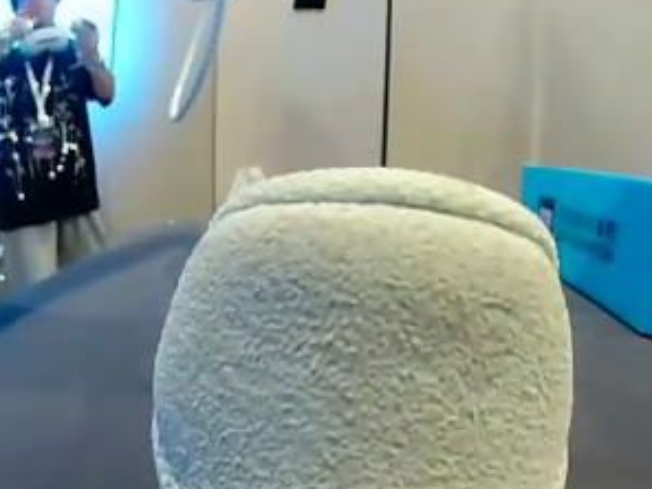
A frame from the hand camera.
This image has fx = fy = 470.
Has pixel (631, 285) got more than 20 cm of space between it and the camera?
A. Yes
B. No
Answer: A. Yes
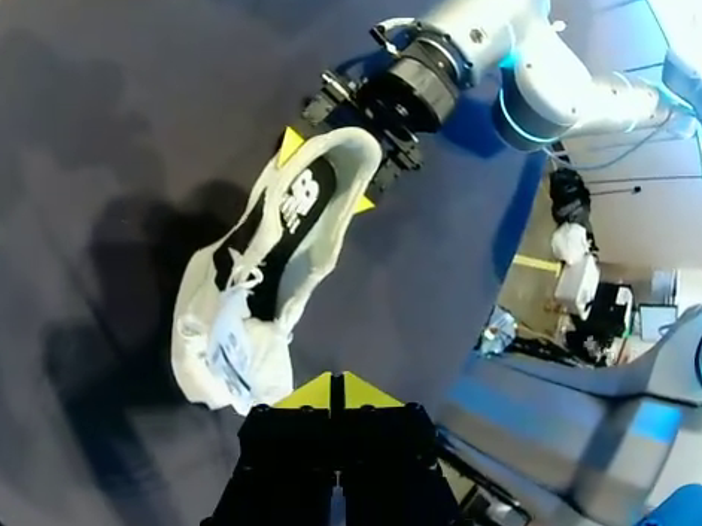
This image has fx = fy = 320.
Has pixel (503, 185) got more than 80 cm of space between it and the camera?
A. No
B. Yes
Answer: A. No
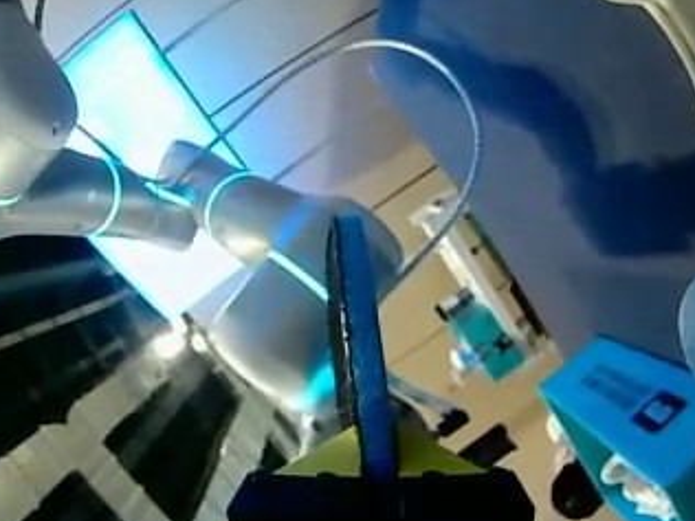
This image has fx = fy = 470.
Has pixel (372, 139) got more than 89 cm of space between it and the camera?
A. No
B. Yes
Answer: B. Yes
